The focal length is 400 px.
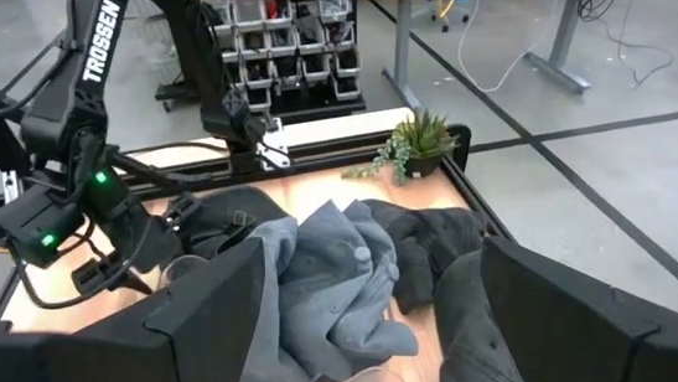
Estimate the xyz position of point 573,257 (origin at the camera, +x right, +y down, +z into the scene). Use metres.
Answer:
(1.017, 0.288, 1.745)

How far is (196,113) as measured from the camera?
282.5cm

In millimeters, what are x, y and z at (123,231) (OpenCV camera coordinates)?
(-265, 50, 484)

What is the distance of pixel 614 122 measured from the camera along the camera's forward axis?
8.432 ft

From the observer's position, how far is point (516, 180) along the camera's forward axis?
216.9 cm

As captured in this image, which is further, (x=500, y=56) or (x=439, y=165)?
(x=500, y=56)

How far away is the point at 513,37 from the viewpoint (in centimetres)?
372.7

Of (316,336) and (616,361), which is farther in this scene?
(316,336)

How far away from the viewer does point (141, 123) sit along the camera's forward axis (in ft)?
9.023

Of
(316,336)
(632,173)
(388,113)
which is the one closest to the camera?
(316,336)

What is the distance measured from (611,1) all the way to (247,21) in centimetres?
397.2

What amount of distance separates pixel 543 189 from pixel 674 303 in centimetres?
74.0

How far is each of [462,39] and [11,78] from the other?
4002 millimetres

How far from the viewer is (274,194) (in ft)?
2.422

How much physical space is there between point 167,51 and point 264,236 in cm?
295.0

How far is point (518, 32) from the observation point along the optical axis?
150.74 inches

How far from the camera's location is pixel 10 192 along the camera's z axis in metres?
0.644

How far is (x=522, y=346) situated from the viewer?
87mm

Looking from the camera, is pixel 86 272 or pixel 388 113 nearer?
pixel 86 272

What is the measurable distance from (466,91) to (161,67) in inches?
90.75

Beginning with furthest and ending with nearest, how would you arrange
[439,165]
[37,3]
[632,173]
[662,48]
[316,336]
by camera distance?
[37,3] > [662,48] > [632,173] > [439,165] > [316,336]

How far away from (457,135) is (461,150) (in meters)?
0.035

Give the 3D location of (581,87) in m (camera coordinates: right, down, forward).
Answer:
(1.750, -0.746, 2.876)
